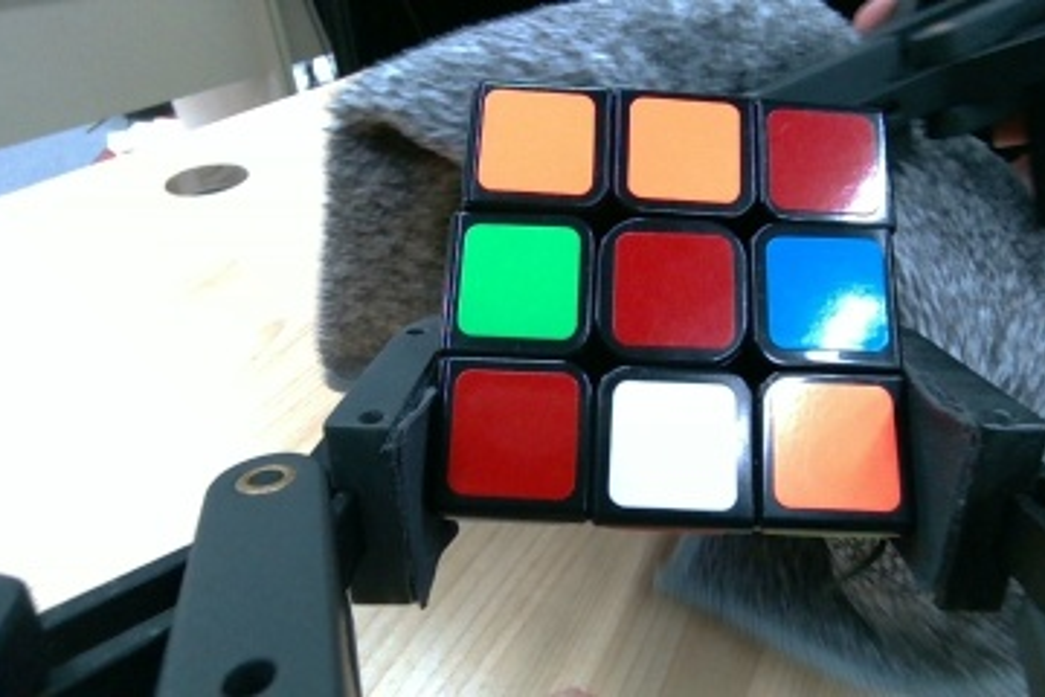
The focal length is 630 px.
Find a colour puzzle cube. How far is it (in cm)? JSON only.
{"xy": [669, 378], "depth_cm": 8.6}
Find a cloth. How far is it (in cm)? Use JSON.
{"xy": [854, 620], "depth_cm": 17.2}
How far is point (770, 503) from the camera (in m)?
0.082
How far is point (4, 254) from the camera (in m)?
0.325
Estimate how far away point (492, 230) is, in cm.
9.0
